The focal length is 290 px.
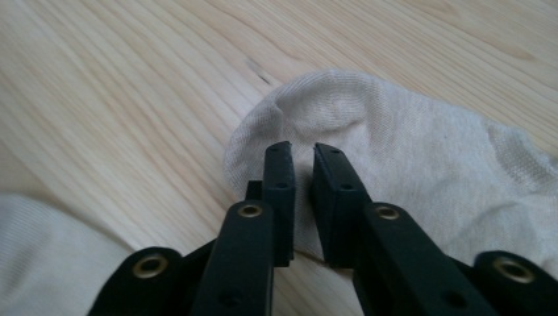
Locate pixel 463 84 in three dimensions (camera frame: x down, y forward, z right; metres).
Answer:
(-0.037, 0.143, 0.093)

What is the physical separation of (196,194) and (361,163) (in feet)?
0.222

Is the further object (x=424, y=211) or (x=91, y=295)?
(x=424, y=211)

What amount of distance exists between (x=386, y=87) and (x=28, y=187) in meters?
0.151

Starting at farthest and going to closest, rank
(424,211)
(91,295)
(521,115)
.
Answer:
(521,115) > (424,211) > (91,295)

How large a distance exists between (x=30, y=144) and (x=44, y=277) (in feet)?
0.174

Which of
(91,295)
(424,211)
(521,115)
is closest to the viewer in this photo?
(91,295)

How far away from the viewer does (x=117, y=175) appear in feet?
0.362

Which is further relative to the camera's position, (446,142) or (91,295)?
(446,142)

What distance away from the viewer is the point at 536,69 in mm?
151

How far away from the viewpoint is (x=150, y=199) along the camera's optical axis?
0.108 m

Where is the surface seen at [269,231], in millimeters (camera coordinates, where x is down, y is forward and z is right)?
(16, 62, -2)

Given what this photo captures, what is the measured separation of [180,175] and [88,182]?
35 millimetres

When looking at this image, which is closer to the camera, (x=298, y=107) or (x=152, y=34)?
(x=298, y=107)

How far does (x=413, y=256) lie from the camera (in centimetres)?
5.6

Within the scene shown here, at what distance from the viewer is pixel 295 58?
0.462 feet

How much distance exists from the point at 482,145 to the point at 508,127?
0.017 metres

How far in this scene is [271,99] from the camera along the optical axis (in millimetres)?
106

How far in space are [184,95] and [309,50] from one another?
6.5cm

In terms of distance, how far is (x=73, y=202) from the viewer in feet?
0.345

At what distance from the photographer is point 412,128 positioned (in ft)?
0.415

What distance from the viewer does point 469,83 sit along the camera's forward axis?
0.143 meters

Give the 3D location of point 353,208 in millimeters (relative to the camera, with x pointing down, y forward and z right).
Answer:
(13, 75, 20)
